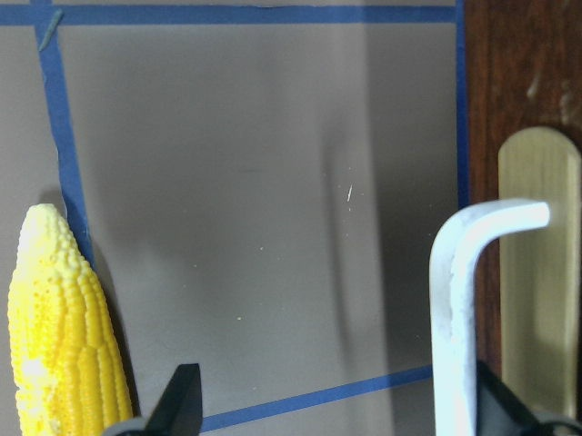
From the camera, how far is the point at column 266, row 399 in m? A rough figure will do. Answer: 0.27
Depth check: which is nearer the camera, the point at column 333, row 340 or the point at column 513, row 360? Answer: point at column 513, row 360
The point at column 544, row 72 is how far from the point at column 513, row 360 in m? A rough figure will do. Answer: 0.09
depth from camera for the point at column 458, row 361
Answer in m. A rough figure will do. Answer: 0.12
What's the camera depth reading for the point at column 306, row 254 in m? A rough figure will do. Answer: 0.27
